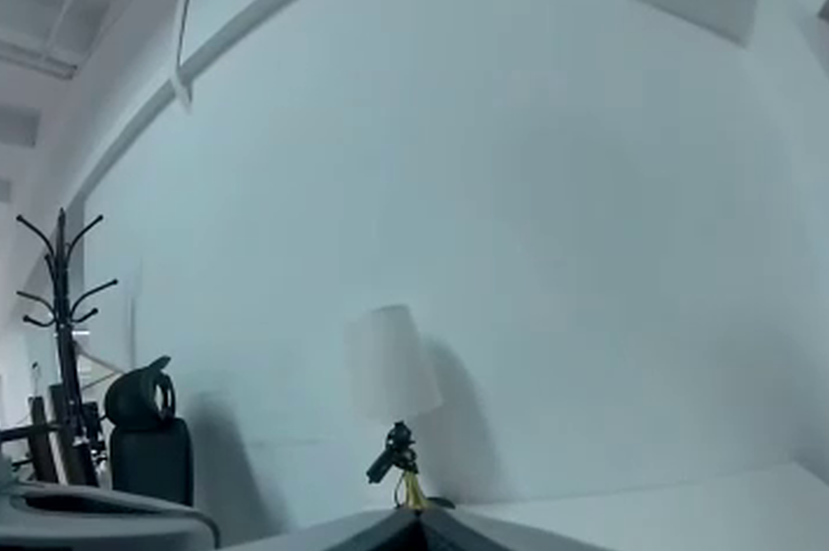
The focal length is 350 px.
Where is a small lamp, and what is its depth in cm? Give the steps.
Location: (395, 384)
Edge pixels: (363, 414), (439, 400)
Apparent size = √((439 − 363)² + (414 − 400)²) = 77 px
Physical size ≈ 11.9 cm
Distance from the camera = focal length × physical size ÷ apparent size = 350 × 11.9 ÷ 77 = 54.1 cm
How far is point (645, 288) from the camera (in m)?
0.52
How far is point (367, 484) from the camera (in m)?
0.73
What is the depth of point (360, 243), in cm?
73.1
